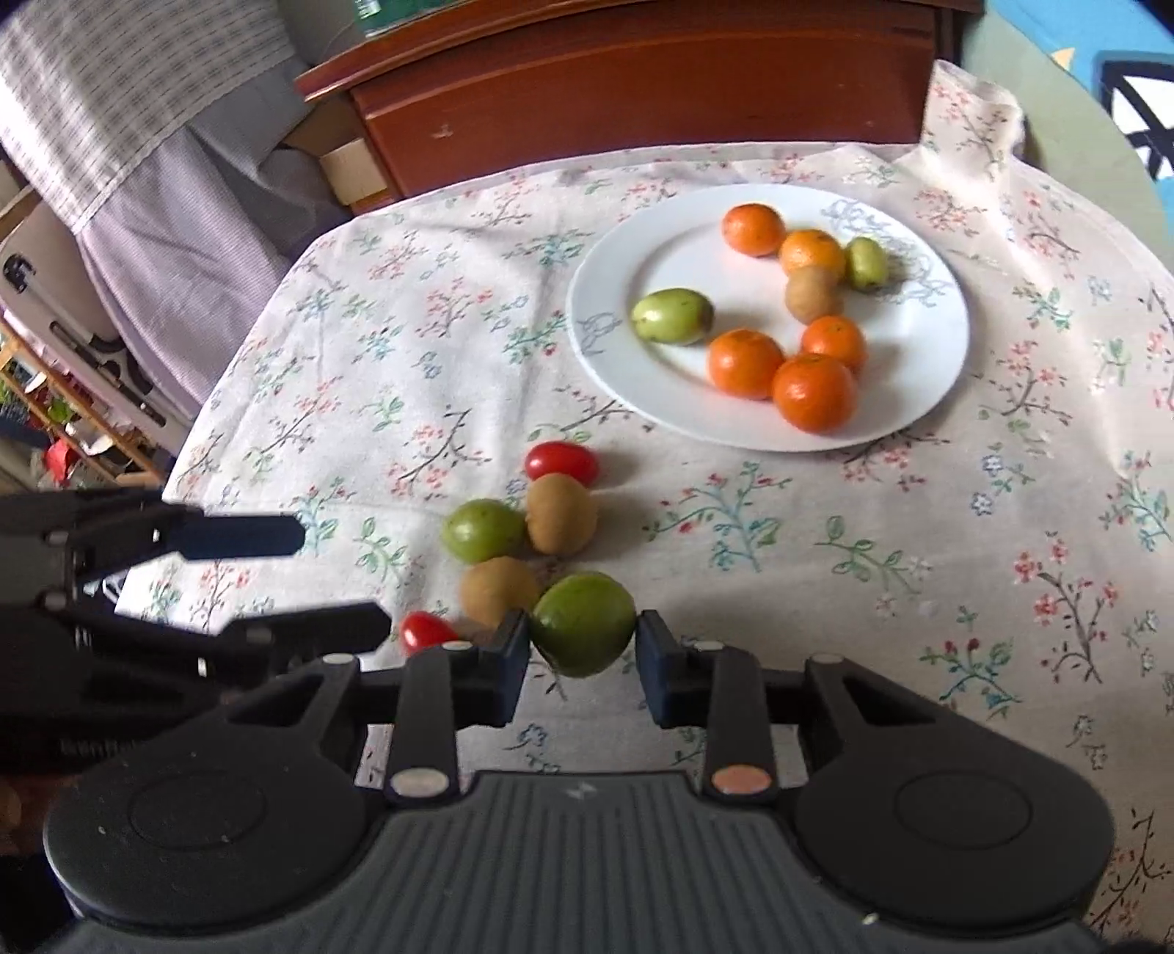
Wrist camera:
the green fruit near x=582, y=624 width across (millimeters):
27
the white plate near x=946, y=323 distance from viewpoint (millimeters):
208
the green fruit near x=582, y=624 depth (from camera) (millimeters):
132
